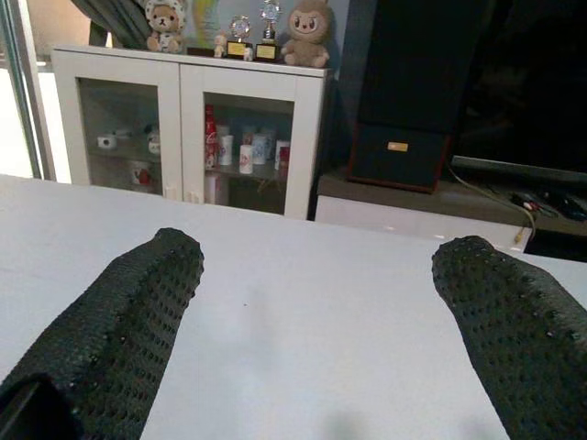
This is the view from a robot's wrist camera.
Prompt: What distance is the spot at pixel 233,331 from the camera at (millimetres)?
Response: About 266 millimetres

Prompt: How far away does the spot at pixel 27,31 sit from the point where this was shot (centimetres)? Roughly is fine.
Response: About 128 centimetres

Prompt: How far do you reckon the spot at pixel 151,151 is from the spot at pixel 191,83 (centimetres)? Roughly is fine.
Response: About 24 centimetres

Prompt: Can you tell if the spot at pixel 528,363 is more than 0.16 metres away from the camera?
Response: No

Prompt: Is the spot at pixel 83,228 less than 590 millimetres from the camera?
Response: Yes

